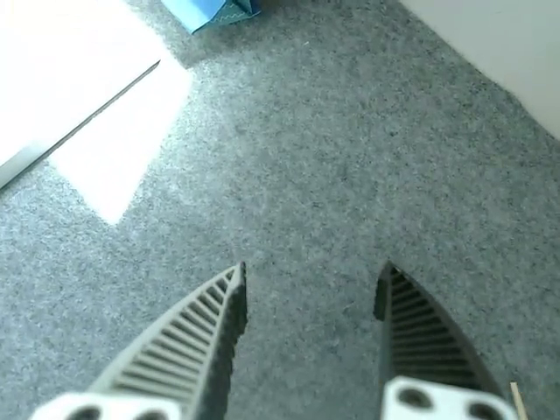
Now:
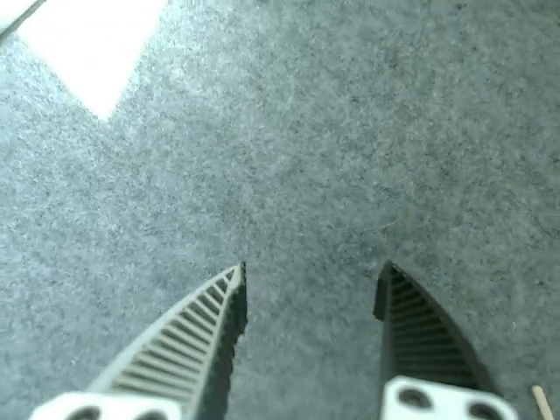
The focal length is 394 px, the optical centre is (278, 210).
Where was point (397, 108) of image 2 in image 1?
[349, 210]
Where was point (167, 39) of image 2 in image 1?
[166, 163]
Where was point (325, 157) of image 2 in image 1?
[292, 250]
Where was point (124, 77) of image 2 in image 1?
[131, 191]
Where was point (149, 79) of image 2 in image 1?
[150, 193]
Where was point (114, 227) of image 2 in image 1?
[116, 315]
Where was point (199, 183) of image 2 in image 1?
[188, 275]
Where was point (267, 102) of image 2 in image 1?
[245, 209]
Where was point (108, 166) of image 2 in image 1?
[114, 263]
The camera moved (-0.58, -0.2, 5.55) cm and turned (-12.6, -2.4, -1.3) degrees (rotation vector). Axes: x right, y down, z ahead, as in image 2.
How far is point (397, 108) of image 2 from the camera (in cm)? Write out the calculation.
Match in image 1: (349, 210)
Lens distortion: small
Without the rotation = (349, 210) rotated by (12.6, 2.4, 1.3) degrees = (369, 123)
Parallax in x = 369 - 397 = -28 px
Pixels from centre = 369 - 278 = 91 px
Depth = (focal length * move right - pixels from centre * move ahead) / parallax = (394 * (-0.58) - 91 * 5.55) / (-28) = (-228.52 - 505.05) / (-28) = -733.57 / (-28) = 26.2 cm
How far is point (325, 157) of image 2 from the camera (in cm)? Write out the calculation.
Match in image 1: (292, 250)
Lens distortion: small
Without the rotation = (292, 250) rotated by (12.6, 2.4, 1.3) degrees = (309, 163)
Parallax in x = 309 - 325 = -16 px
Pixels from centre = 309 - 278 = 31 px
Depth = (focal length * move right - pixels from centre * move ahead) / parallax = (394 * (-0.58) - 31 * 5.55) / (-16) = (-228.52 - 172.05) / (-16) = -400.57 / (-16) = 25.0 cm
